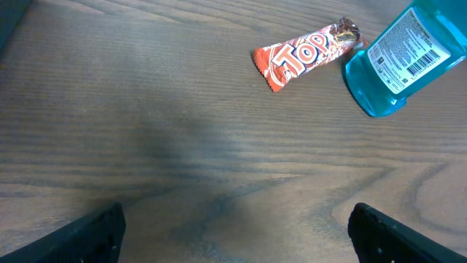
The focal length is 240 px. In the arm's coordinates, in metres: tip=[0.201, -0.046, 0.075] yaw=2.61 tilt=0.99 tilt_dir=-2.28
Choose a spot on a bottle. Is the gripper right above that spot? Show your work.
Bottle: at (419, 47)
Going straight down, the gripper lands at: (201, 236)
Error right in the image ~ 0.168 m
Error up in the image ~ 0.150 m
Image right, in the arm's axes = (cos(yaw), sin(yaw)) = (cos(2.61), sin(2.61)) = (-0.862, 0.507)
Image up, in the arm's axes = (-sin(yaw), cos(yaw)) = (-0.507, -0.862)
Move = error right * image right + error up * image up = 0.168 * (-0.862, 0.507) + 0.150 * (-0.507, -0.862) = (-0.221, -0.044) m
Target = tip + move = (0.201, -0.046) + (-0.221, -0.044) = (-0.020, -0.090) m
Distance to move = sqrt((-0.221)**2 + (-0.044)**2) = 0.225 m
Lined up (within 0.02 m)? 0.225 >= 0.02, so no
